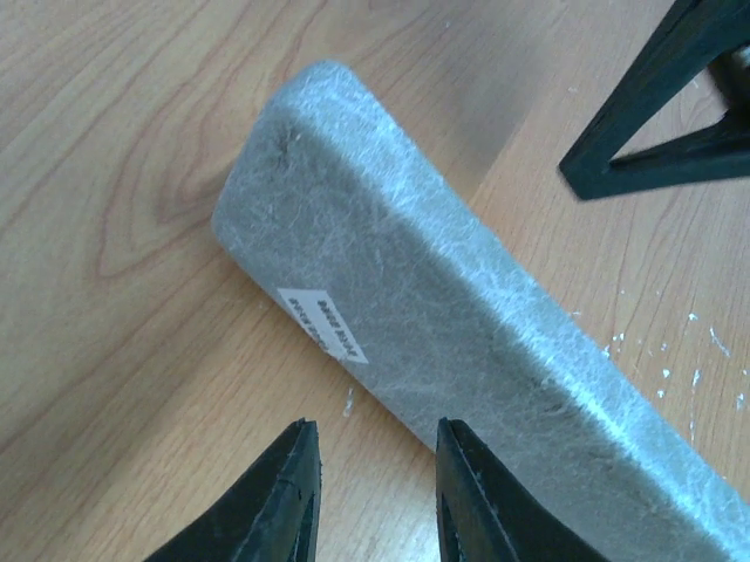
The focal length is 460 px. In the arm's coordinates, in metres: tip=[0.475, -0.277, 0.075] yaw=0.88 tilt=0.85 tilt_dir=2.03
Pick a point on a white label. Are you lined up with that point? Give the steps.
White label: pixel (311, 307)
Spot straight below the gripper: (298, 445)
Error right in the image ≈ -0.009 m (measured parallel to the ground, though from here the point appears right of the landing spot)
Error up in the image ≈ 0.036 m
Image right, in the arm's axes = (cos(yaw), sin(yaw)) = (cos(0.88), sin(0.88)) = (0.637, 0.771)
Image up, in the arm's axes = (-sin(yaw), cos(yaw)) = (-0.771, 0.637)
Move = error right · image right + error up · image up = -0.009 · (0.637, 0.771) + 0.036 · (-0.771, 0.637) = (-0.033, 0.016) m
Target = tip + move = (0.475, -0.277) + (-0.033, 0.016) = (0.442, -0.261) m
Distance to move = √((-0.033)² + 0.016²) = 0.037 m
Lined up (within 0.02 m)? 0.037 ≥ 0.02, so no
